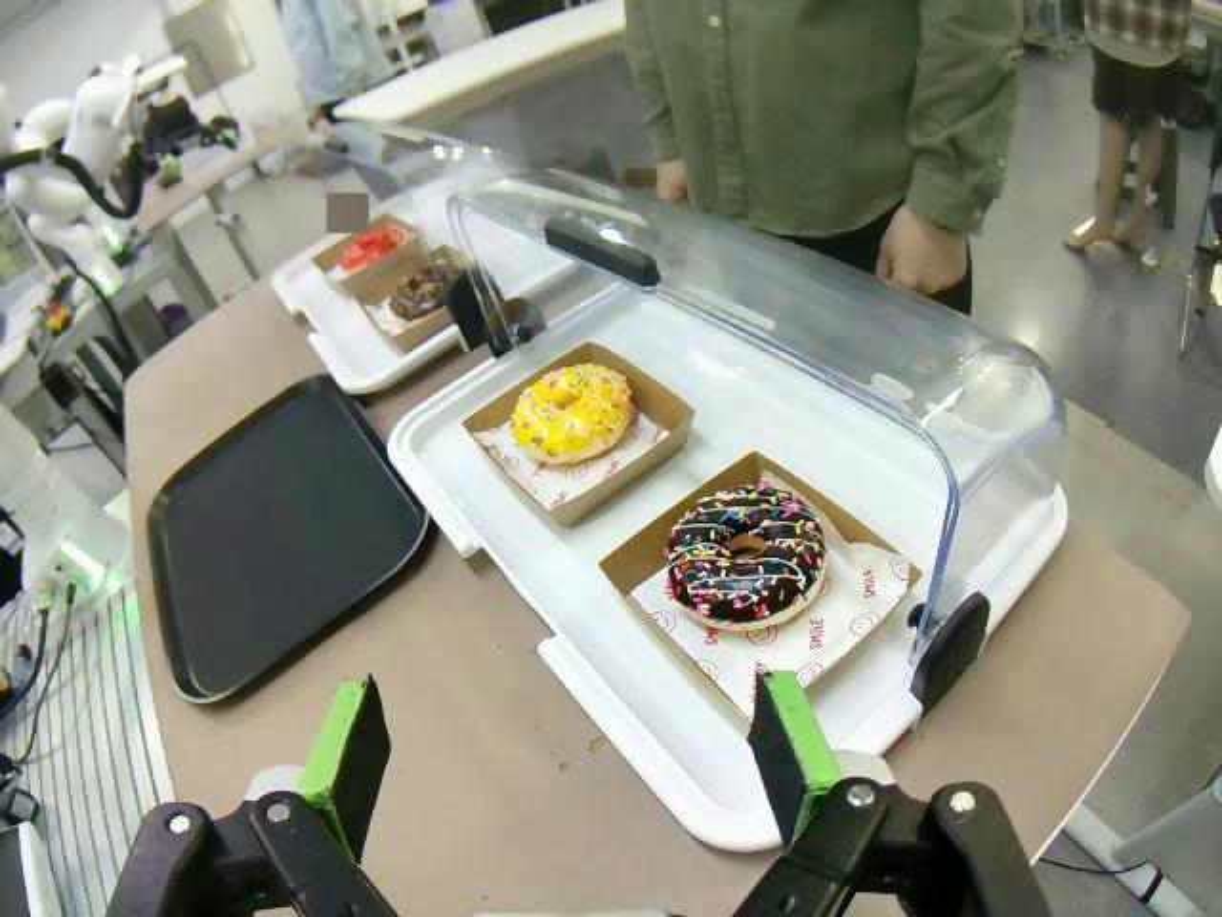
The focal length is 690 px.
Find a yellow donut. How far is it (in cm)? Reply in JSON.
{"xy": [575, 411], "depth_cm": 50.5}
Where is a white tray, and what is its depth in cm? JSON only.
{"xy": [663, 721], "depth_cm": 36.4}
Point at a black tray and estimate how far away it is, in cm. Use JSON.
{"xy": [291, 516], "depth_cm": 56.9}
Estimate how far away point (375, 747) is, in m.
0.119
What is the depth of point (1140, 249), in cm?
158.4
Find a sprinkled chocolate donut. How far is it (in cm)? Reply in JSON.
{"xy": [722, 583], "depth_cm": 37.2}
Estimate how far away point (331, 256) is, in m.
0.892
